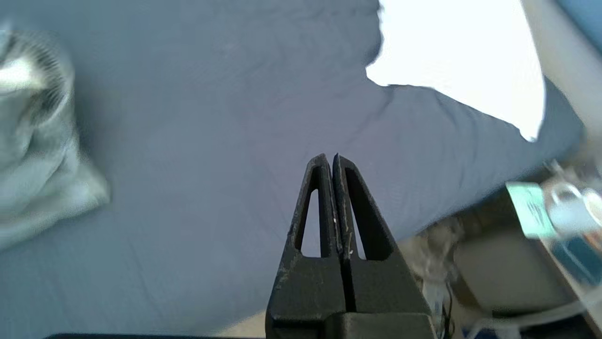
Question: What distance is the pale denim shorts @ [35, 155] from the camera at? Roughly is fine.
Answer: Looks like 30 cm.

Question: Could you check if the spot at pixel [165, 315] is closer to the camera than 20 cm? Answer yes or no.
Answer: no

Question: I wonder if the spot at pixel [34, 192] is further away from the camera than the spot at pixel [323, 61]. Answer yes or no.
Answer: no

Question: depth of the spot at pixel [85, 58]
Roughly is fine.
Answer: The camera is 44 cm from the spot at pixel [85, 58].

Question: Check whether the distance from the camera to the spot at pixel [395, 38] is below 50 cm. Answer yes or no.
Answer: no

Question: camera to the spot at pixel [487, 101] distance pls
Roughly is fine.
Answer: Approximately 64 cm.

